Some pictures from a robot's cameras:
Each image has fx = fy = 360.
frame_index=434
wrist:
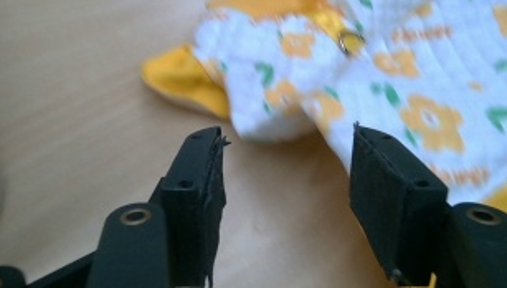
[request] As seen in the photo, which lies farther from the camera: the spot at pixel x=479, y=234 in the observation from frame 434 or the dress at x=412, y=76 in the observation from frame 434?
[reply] dress at x=412, y=76 in the observation from frame 434
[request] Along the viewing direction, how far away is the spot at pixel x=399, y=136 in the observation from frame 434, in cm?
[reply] 16.1
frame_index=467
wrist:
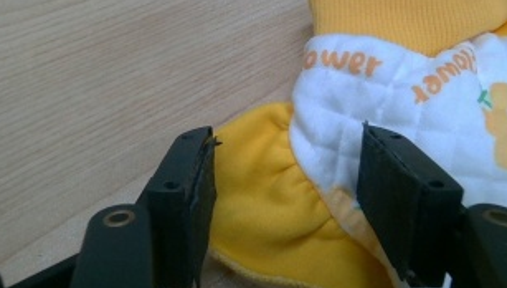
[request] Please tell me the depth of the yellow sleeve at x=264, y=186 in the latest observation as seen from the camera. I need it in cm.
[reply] 9.6
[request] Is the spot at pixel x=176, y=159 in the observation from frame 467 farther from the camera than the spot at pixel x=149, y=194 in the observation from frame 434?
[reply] no
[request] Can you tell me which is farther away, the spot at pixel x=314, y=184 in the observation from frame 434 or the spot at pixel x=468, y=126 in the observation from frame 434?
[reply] spot at pixel x=314, y=184 in the observation from frame 434
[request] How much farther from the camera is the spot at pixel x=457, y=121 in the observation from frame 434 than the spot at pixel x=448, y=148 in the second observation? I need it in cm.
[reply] 7.3
